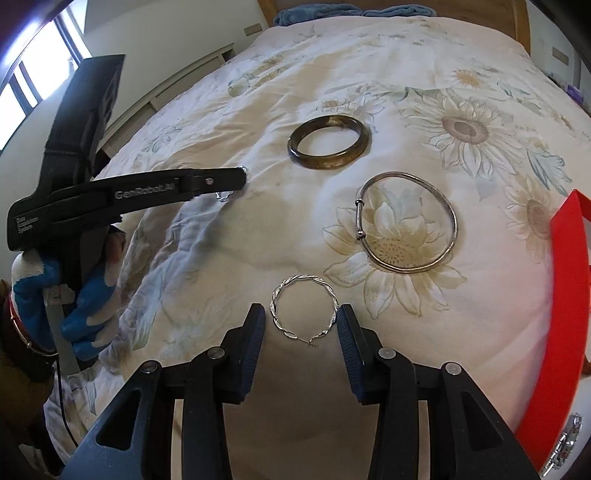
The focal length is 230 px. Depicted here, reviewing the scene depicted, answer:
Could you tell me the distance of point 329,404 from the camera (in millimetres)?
98

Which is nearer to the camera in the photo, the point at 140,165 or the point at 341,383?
the point at 341,383

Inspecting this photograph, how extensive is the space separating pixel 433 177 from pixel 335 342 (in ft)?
0.424

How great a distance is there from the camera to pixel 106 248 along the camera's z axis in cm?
10.7

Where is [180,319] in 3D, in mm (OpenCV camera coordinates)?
(-88, 49, 145)

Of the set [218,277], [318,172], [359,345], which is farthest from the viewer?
[318,172]

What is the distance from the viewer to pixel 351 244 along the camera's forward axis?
134 millimetres

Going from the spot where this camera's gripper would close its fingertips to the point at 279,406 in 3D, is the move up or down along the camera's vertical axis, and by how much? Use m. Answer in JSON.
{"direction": "down", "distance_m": 0.048}

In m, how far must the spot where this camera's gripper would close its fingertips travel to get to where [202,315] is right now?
0.070

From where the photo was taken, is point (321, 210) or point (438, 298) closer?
point (438, 298)

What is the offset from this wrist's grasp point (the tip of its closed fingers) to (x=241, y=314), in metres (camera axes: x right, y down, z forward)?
(-0.038, 0.002, 0.005)

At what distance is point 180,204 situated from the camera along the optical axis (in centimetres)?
21.4

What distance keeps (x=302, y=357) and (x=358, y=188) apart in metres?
0.115

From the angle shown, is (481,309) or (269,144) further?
(269,144)

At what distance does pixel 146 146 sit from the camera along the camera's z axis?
1.297 ft

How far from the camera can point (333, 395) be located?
0.100m

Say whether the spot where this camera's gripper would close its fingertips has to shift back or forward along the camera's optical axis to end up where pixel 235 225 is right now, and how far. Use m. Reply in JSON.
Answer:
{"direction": "forward", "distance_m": 0.045}

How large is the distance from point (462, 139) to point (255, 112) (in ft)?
0.770

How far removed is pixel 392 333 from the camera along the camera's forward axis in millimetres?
104

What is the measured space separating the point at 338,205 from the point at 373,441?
0.146 metres

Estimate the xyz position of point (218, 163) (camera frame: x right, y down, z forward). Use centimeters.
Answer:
(-9.2, -9.9, 22.9)

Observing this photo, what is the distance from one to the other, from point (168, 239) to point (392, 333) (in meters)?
0.206

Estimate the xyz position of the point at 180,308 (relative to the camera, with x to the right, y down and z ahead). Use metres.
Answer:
(-0.090, 0.042, 0.149)

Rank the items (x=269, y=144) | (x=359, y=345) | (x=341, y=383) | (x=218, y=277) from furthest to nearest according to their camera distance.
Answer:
(x=269, y=144), (x=218, y=277), (x=341, y=383), (x=359, y=345)

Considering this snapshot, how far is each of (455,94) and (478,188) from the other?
6.71 inches

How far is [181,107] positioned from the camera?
0.525m

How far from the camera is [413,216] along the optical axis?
129 mm
